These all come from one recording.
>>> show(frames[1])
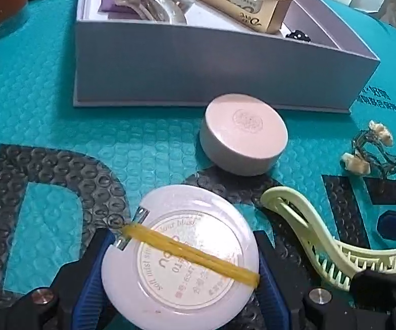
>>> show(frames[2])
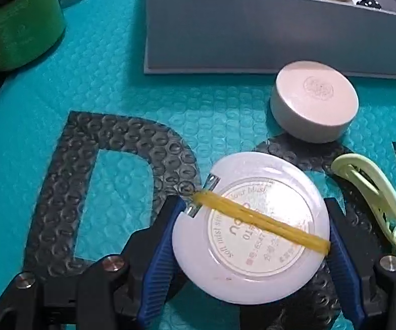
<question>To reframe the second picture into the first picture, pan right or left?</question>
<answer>right</answer>
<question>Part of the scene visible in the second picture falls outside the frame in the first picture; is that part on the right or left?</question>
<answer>left</answer>
